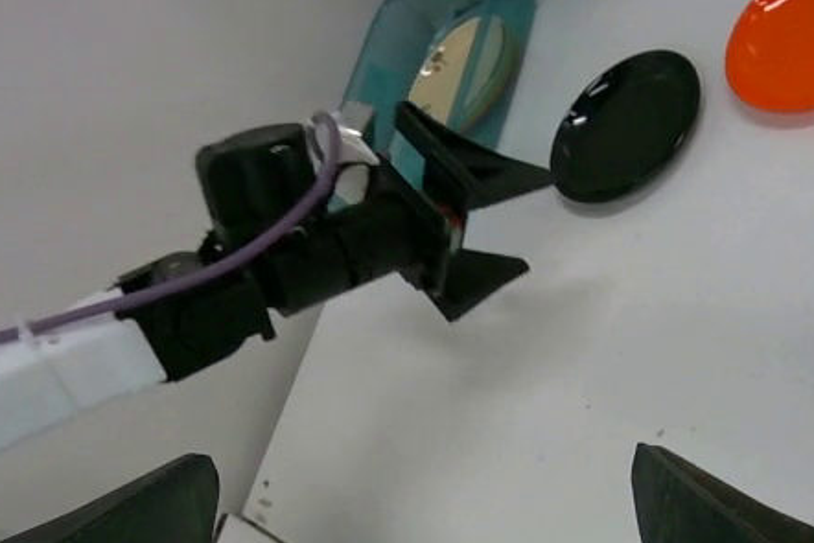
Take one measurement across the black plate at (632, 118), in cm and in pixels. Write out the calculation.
True size ≈ 14.9 cm
Edge pixels: (560, 191), (690, 61)
Size in pixels = √((690 − 560)² + (191 − 61)²) = 184 px
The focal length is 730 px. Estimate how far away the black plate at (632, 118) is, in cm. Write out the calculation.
Depth = focal length × true size ÷ size in pixels = 730 × 14.9 ÷ 184 = 59.1 cm
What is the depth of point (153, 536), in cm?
11.8
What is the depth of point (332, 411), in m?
0.82
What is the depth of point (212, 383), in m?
0.88
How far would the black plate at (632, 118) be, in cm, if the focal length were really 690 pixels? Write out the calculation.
Depth = focal length × true size ÷ size in pixels = 690 × 14.9 ÷ 184 = 55.9 cm
